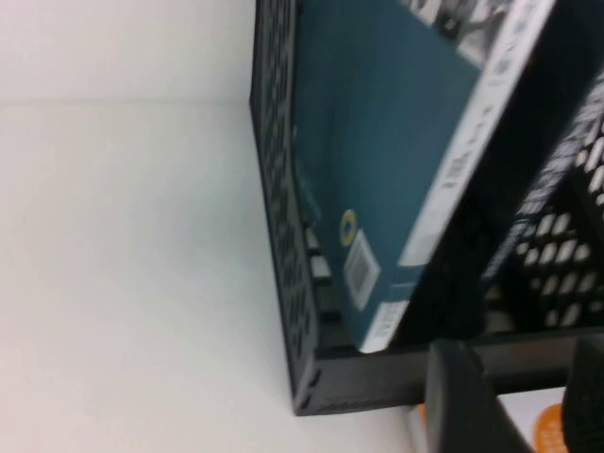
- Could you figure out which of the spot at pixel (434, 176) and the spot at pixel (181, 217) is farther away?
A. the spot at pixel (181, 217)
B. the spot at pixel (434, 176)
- A
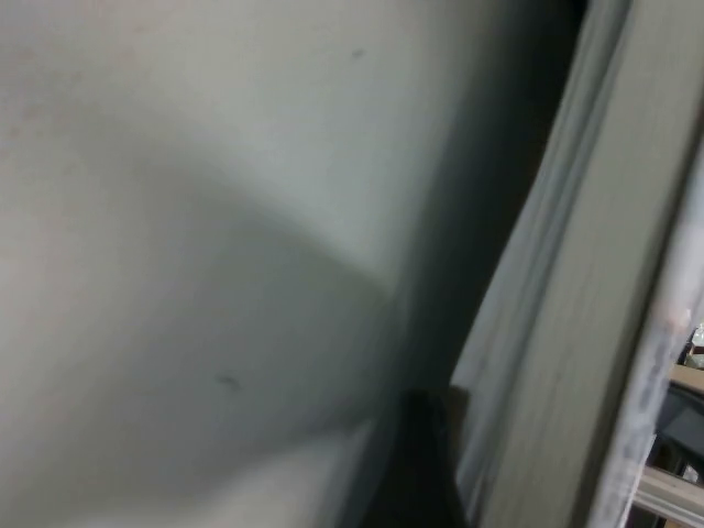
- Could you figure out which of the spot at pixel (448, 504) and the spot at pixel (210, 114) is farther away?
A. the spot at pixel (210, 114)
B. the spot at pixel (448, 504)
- A
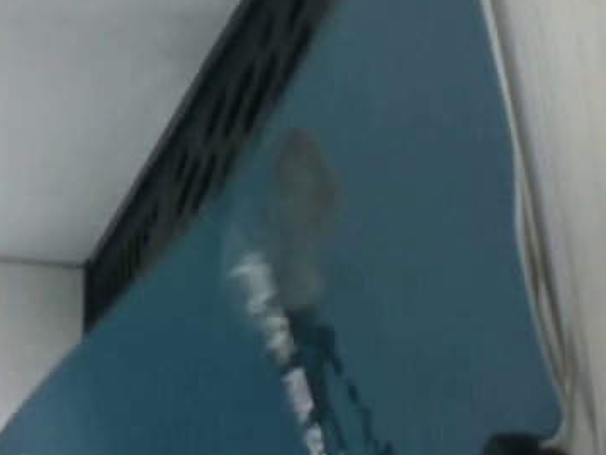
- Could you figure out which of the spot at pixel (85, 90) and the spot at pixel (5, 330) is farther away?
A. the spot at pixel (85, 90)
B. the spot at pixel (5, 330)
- B
